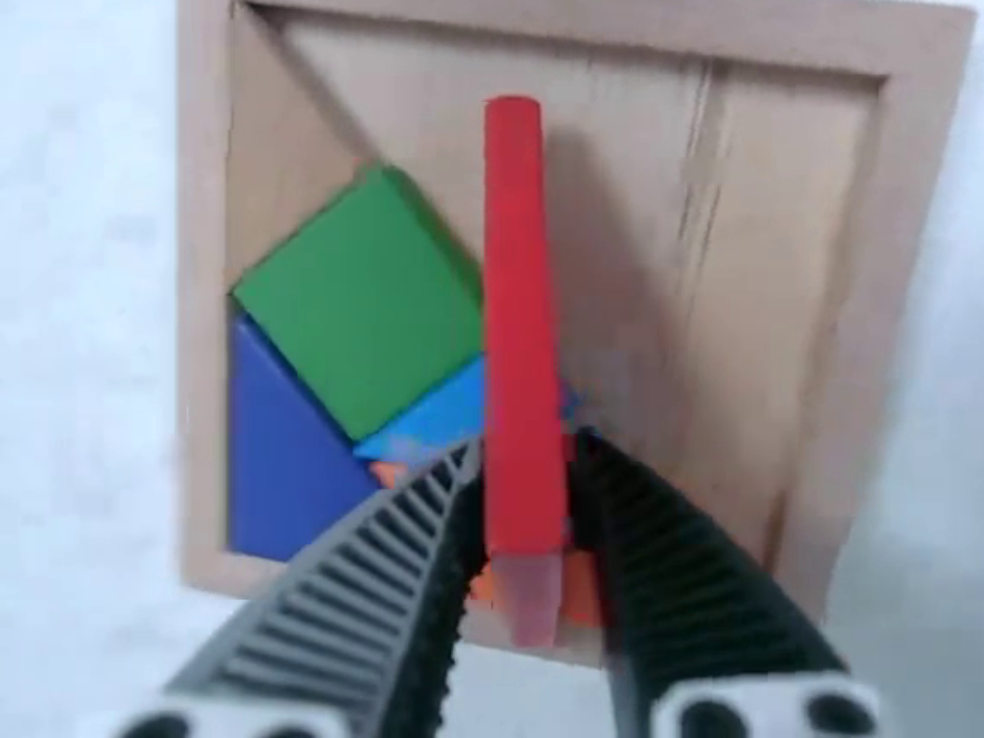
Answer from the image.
### If someone blew on the square wooden tray at x=747, y=137 from the side facing away from the middle of the photo, which way would it drift in the image, right or left?
Left

### If the picture were mirrored top-to-bottom, would the blue triangle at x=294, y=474 then sit nearer the top edge than the green square?
Yes

